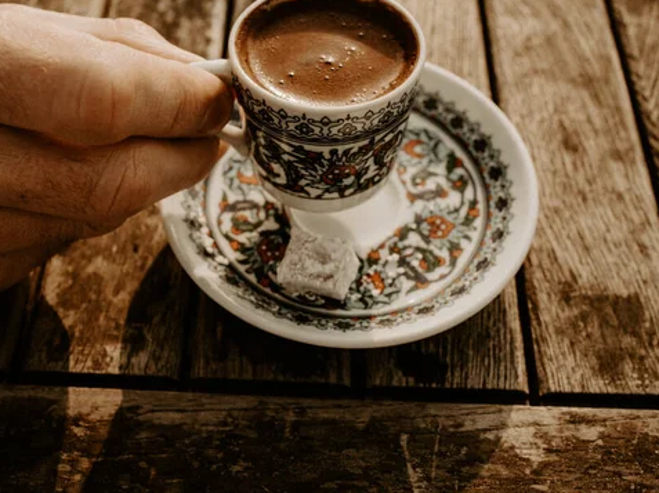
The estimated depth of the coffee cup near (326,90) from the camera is 32.1 centimeters.
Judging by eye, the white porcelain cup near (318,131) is 30.7 centimeters from the camera.
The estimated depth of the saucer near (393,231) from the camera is 35.1 centimeters.
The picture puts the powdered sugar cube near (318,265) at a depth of 32.8 centimeters.
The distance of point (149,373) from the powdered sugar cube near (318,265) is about 5.9 centimeters.
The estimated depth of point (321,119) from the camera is 30.3 centimeters.
